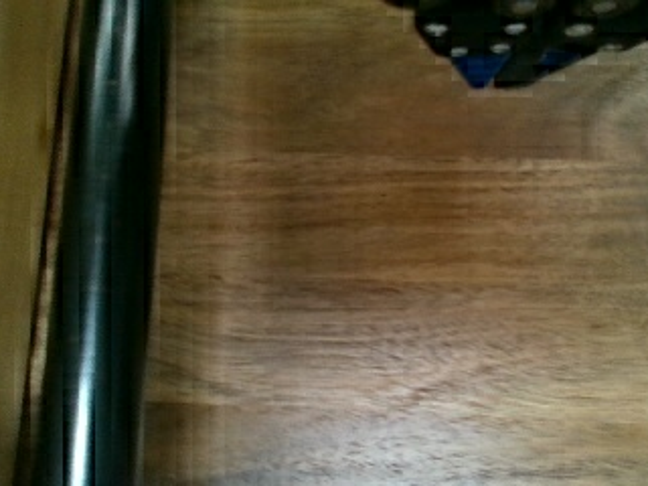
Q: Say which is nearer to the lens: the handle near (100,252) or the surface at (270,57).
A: The handle near (100,252)
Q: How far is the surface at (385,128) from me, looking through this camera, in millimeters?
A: 222 mm
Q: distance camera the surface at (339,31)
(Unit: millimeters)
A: 230 mm
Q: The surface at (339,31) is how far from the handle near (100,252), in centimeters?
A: 12.9 cm
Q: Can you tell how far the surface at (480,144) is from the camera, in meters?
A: 0.218 m
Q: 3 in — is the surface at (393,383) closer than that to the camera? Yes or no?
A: No
